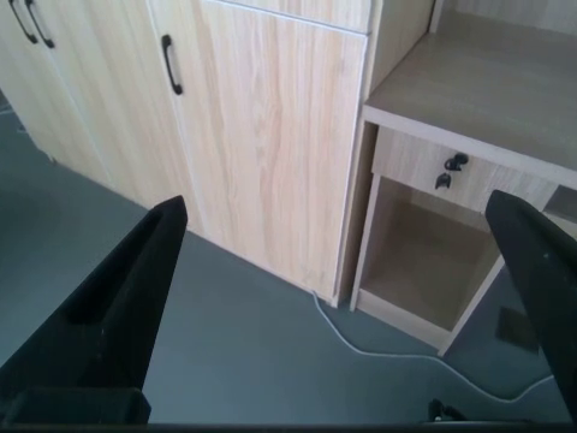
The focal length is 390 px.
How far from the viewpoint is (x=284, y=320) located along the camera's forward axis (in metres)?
1.02

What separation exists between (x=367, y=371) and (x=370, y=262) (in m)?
0.26

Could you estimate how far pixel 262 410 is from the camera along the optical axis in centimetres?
89.1

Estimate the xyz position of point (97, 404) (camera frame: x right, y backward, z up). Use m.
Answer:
(-0.032, -0.066, -0.031)

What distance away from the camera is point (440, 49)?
2.317ft

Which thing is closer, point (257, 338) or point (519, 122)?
point (519, 122)

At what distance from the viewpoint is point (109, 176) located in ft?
3.84

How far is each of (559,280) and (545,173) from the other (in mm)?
518

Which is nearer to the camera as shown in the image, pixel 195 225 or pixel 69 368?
pixel 69 368

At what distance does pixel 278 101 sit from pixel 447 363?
0.73m

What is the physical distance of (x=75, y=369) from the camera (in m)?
0.07

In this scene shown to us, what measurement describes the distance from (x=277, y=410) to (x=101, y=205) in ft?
2.70

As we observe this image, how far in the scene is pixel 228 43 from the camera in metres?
0.65

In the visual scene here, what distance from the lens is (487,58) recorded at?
2.252 feet

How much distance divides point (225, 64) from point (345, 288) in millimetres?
588

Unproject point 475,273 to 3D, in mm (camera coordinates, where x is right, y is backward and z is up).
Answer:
(443, -927, -136)

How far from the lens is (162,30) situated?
27.59 inches

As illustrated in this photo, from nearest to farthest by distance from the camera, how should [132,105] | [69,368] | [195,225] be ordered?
1. [69,368]
2. [132,105]
3. [195,225]

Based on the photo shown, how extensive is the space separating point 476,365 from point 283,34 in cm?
85.0

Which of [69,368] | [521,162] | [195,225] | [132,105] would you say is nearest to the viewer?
[69,368]

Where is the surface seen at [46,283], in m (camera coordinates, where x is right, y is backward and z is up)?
(-0.660, -1.097, -0.183)

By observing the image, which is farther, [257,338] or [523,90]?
[257,338]

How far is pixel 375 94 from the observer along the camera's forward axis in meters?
0.62
